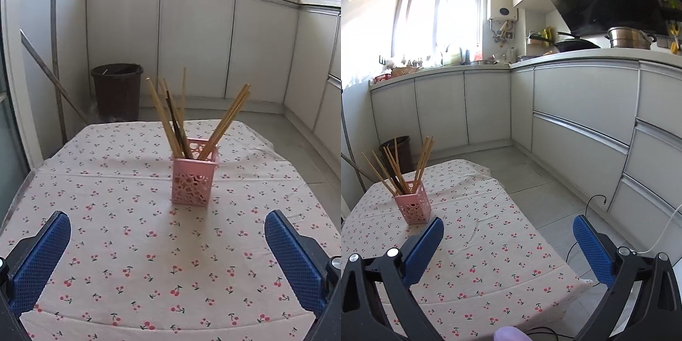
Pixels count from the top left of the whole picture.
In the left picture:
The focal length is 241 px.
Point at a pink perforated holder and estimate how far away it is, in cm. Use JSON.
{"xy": [192, 183], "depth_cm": 40.8}
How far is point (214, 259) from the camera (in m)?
0.34
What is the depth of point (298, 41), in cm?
117.0
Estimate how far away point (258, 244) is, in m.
0.35
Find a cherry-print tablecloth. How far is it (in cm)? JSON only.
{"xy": [110, 205], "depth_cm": 42.5}
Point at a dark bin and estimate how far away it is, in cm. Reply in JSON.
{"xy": [116, 91], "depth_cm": 108.2}
